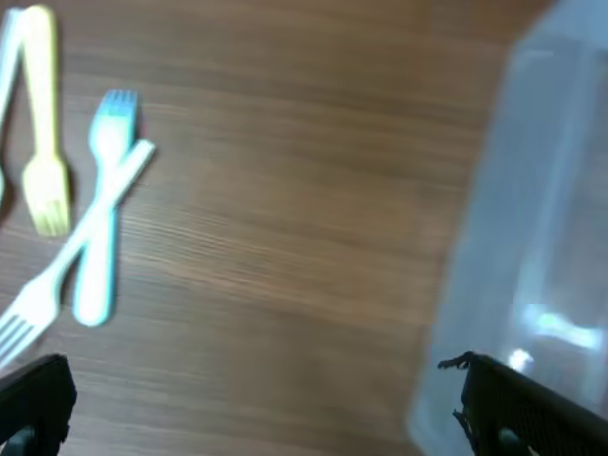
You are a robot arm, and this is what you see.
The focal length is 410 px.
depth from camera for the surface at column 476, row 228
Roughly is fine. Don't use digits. two hundred eighty-nine millimetres
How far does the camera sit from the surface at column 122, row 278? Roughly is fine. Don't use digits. two hundred sixty-one millimetres
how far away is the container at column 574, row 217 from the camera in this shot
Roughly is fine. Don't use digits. two hundred ninety-seven millimetres
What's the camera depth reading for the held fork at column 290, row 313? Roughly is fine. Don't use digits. can't see any held fork
